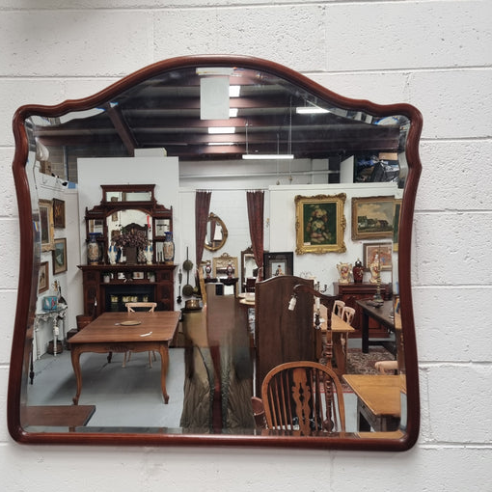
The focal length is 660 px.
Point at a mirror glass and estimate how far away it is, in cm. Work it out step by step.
Pixel: (216, 331)
Endpoints: (19, 282), (410, 241)
Size in pixels = √((410 - 19)² + (282 - 241)²) = 393 px
Actual size ≈ 105.7 cm
Depth = focal length · actual size / size in pixels = 660 · 105.7 / 393 = 177.5 cm
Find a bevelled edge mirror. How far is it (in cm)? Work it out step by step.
Pixel: (33, 260)
Endpoints: (21, 269), (409, 252)
Size in pixels = √((409 - 21)² + (269 - 252)²) = 388 px
Actual size ≈ 103.3 cm
Depth = focal length · actual size / size in pixels = 660 · 103.3 / 388 = 175.7 cm
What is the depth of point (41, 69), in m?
1.80
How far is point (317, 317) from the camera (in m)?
1.80
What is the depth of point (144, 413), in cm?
178.5
